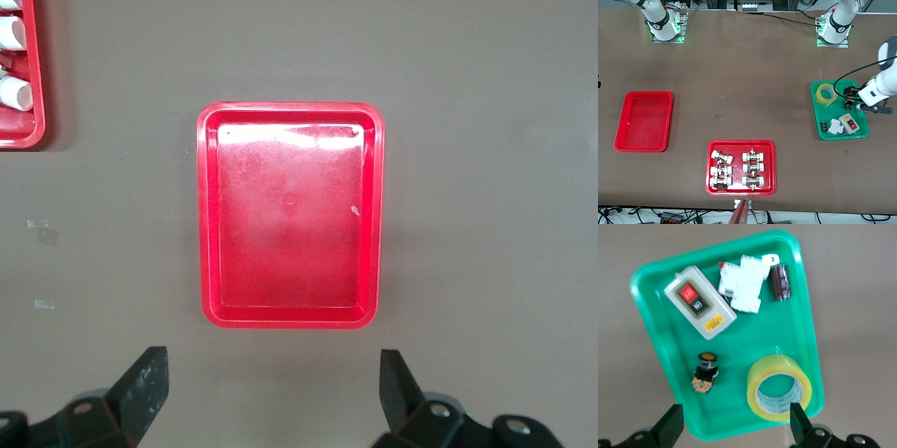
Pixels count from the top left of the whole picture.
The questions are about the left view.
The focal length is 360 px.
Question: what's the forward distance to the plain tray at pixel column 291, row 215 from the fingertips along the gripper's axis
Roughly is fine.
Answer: 39 centimetres.

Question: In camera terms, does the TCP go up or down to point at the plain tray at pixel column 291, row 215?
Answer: Up.

